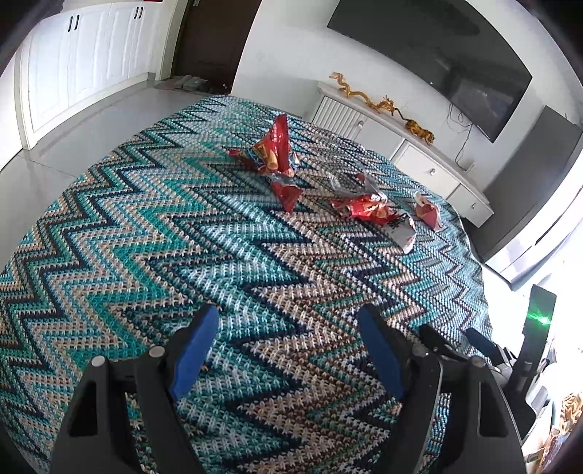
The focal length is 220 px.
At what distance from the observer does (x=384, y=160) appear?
0.39m

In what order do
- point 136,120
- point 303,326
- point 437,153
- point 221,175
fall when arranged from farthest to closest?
point 437,153
point 136,120
point 221,175
point 303,326

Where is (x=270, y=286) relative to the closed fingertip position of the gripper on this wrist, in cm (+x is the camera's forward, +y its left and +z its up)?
(3.1, 1.3, 0.5)

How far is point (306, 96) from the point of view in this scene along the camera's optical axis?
1.32m

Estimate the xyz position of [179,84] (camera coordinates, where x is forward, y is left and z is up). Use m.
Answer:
(1.392, 0.947, 1.400)

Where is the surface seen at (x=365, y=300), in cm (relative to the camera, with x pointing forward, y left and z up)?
(18.1, -6.6, -4.8)

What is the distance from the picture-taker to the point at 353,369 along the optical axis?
0.14 meters

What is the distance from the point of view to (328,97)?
3.514ft

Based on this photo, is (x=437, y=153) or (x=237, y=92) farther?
(x=237, y=92)

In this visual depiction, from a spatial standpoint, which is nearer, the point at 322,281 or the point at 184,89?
the point at 322,281

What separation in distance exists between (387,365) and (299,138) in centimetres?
32.8

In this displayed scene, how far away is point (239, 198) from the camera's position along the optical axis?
20.4 centimetres

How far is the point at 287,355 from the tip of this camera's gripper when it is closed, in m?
0.04

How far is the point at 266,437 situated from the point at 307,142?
357 millimetres

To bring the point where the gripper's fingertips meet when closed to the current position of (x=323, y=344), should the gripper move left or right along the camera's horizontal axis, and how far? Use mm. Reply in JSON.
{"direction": "right", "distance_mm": 25}

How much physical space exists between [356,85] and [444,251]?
143.0cm

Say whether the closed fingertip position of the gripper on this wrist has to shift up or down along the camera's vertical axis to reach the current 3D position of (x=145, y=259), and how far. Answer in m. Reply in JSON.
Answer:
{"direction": "up", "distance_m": 0.025}

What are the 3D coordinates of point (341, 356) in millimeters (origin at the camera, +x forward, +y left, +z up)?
(144, -38, -80)

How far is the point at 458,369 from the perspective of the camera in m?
0.06

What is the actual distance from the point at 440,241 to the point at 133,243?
393 millimetres

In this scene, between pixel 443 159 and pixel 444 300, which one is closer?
pixel 444 300

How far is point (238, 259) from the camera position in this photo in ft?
0.54

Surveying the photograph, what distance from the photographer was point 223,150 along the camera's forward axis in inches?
9.52

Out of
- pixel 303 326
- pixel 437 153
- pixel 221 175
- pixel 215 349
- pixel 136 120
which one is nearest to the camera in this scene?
pixel 215 349

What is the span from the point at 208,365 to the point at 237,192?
15.4 centimetres

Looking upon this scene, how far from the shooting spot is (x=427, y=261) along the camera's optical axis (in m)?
0.25

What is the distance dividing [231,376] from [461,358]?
0.574 feet
